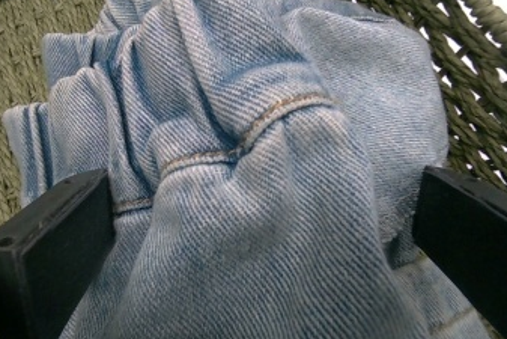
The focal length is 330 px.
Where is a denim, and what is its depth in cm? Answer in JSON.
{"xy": [245, 92], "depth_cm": 6.7}
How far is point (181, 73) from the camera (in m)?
0.076
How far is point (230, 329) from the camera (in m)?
0.068
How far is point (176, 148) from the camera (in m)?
0.073
